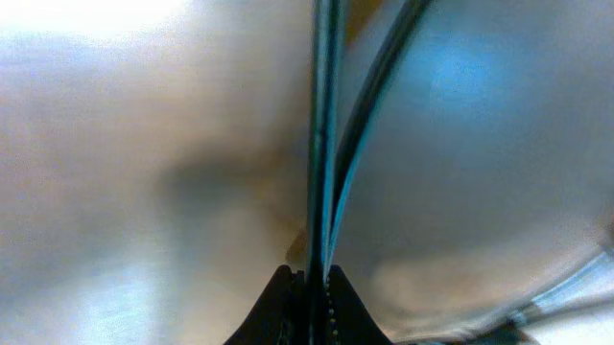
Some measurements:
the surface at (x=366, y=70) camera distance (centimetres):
6
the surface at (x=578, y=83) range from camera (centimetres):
7
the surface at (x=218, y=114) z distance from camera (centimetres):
6
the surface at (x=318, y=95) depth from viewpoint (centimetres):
6
